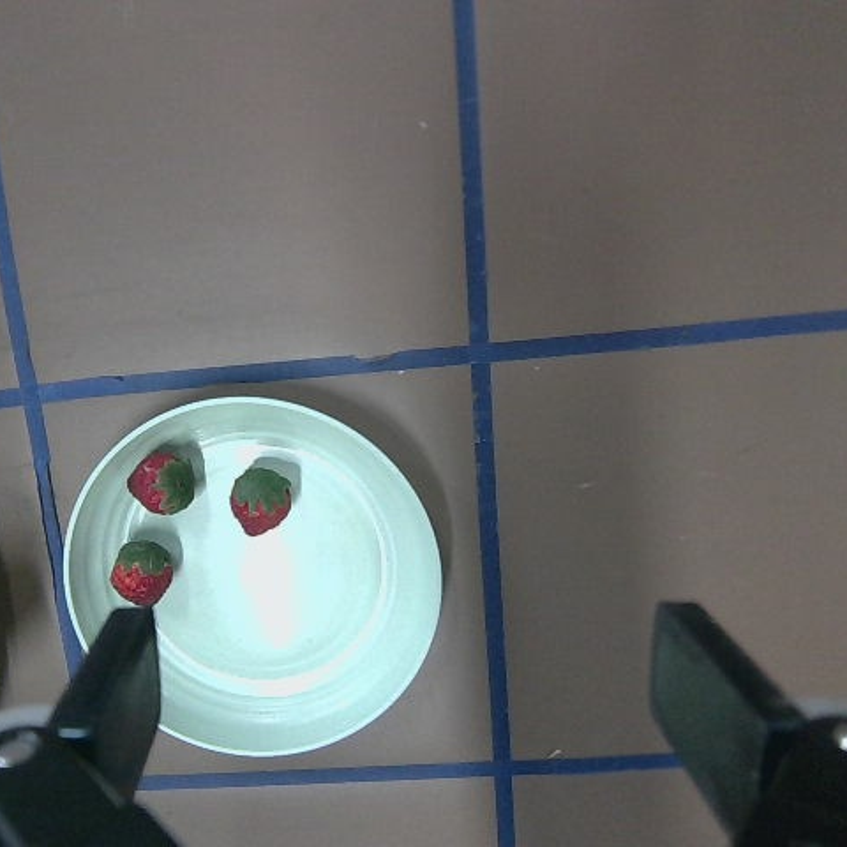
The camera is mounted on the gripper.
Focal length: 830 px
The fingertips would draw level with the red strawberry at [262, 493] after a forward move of 24.6 cm.
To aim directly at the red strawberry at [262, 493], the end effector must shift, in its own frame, down.
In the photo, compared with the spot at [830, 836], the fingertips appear higher.
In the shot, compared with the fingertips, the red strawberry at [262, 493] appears higher.
